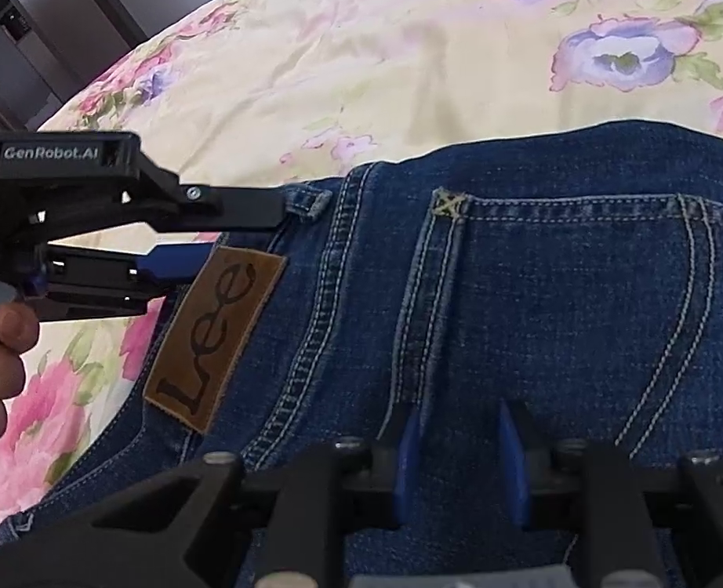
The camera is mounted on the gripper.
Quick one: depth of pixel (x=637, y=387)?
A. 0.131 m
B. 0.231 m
A
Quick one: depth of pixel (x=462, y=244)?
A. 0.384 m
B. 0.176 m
B
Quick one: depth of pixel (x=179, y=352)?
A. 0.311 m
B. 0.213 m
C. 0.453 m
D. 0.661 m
B
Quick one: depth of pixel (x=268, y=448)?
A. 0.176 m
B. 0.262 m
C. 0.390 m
A
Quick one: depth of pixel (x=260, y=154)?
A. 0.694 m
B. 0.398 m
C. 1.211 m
B
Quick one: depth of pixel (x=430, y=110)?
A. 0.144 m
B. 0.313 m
B
